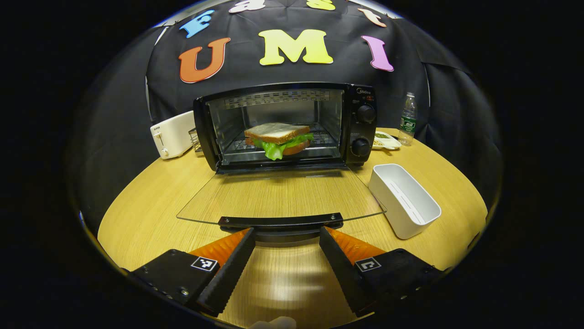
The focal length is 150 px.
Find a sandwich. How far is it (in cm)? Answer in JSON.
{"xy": [283, 138], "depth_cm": 26.1}
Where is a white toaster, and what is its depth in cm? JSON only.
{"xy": [171, 136], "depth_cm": 38.6}
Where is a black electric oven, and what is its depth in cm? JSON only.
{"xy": [333, 108], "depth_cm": 28.7}
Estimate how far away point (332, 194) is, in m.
0.250
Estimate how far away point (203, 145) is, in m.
0.267
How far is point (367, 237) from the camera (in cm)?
16.1
